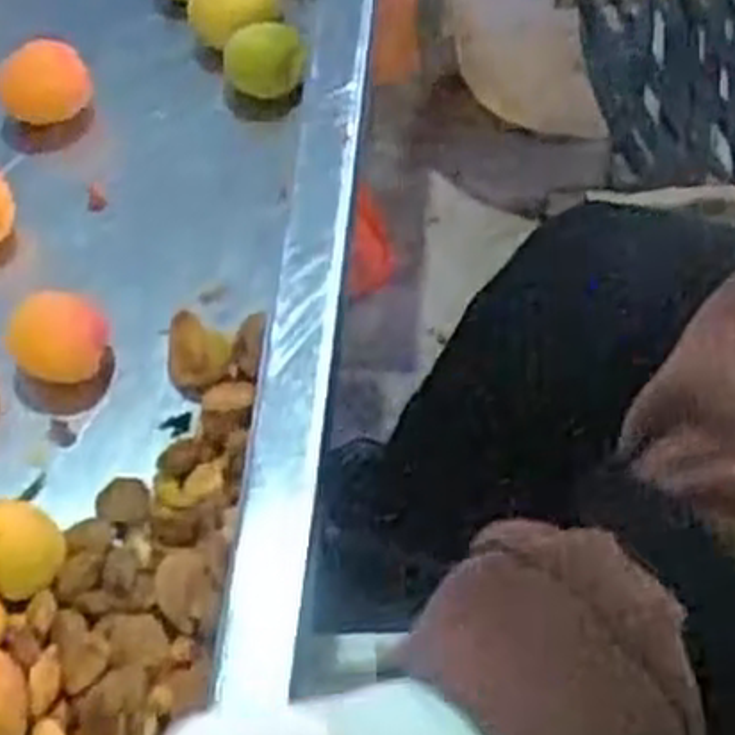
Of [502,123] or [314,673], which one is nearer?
[314,673]

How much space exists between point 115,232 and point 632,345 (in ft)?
1.128

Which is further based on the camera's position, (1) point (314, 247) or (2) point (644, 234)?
(2) point (644, 234)

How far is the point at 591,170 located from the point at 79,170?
59.5cm

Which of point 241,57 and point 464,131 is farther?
point 464,131

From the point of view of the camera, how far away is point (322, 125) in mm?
536

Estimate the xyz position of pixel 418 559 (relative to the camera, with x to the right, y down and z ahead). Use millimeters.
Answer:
(34, 124, 825)

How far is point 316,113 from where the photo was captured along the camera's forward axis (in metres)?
0.545

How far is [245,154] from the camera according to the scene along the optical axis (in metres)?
0.610

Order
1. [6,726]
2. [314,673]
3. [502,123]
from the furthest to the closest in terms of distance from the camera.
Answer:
[502,123] > [314,673] > [6,726]

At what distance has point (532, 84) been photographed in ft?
3.450

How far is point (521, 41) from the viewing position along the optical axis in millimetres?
1014

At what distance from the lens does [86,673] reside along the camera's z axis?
0.445 metres

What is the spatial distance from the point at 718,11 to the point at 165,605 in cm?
58.0

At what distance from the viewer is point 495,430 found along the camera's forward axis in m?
0.803

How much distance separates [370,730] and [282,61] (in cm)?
38.0

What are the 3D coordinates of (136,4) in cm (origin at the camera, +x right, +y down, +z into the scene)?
(-11.8, -18.6, 64.7)

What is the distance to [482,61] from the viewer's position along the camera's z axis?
3.405ft

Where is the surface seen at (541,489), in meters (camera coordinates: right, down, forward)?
(0.113, 0.079, 0.811)

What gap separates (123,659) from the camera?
1.460ft

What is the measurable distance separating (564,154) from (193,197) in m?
0.573

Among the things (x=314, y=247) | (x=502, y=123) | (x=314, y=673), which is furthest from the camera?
(x=502, y=123)

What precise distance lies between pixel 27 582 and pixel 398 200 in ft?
2.119
